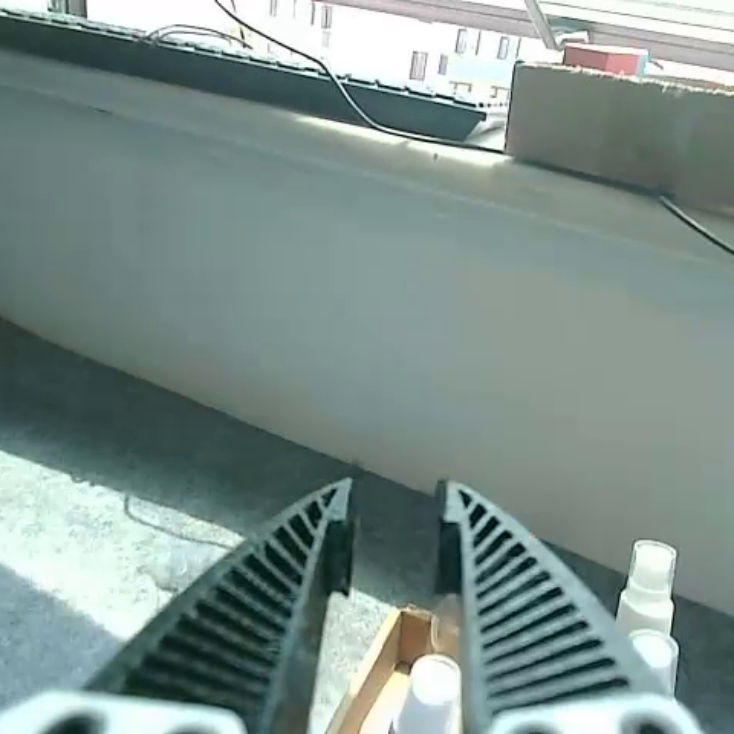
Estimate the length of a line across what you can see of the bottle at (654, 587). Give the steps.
True size ≈ 1.8 cm
Opposite edges: (626, 586), (670, 588)
Apparent size = sqrt((670 - 626)^2 + (588 - 586)^2) = 44 px
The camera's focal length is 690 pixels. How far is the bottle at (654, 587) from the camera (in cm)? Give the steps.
Depth = focal length * true size / apparent size = 690 * 1.8 / 44 = 28.2 cm
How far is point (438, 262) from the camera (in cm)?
45.9
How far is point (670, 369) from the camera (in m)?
0.42
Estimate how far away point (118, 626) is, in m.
0.39
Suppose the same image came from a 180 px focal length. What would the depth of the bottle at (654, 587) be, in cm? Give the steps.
Depth = focal length * true size / apparent size = 180 * 1.8 / 44 = 7.4 cm
